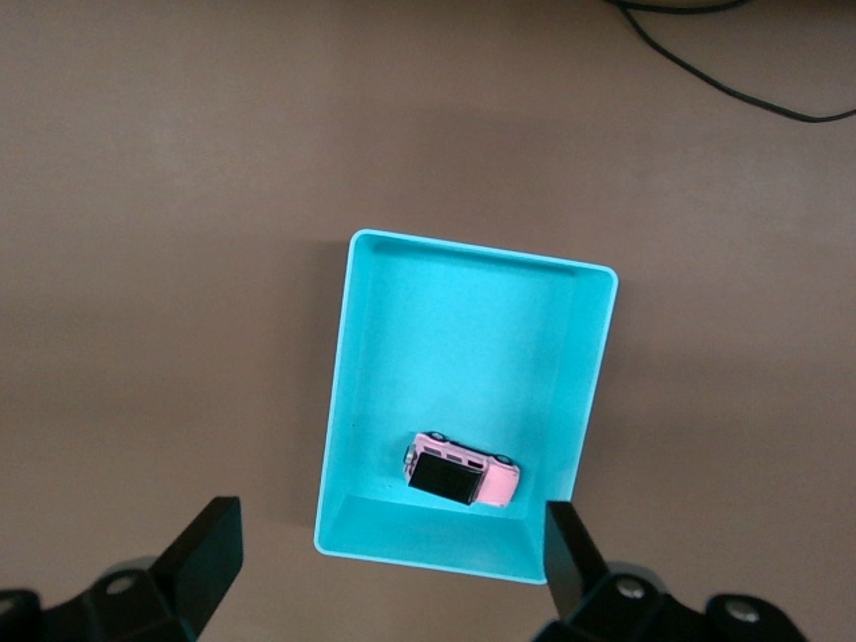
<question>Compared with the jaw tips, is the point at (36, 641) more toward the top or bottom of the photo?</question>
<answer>bottom</answer>
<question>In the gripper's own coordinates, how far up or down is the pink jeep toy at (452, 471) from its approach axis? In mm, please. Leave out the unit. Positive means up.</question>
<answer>-138</answer>
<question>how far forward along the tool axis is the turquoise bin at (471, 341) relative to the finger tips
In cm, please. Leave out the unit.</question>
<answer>40.0</answer>
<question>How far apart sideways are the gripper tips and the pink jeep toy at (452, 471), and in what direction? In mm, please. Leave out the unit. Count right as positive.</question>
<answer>+37</answer>
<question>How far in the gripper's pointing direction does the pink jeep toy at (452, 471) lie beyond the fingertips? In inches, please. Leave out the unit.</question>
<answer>14.2</answer>
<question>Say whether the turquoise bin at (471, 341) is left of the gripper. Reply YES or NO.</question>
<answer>NO</answer>
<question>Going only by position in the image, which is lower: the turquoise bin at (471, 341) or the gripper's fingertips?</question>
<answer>the gripper's fingertips</answer>
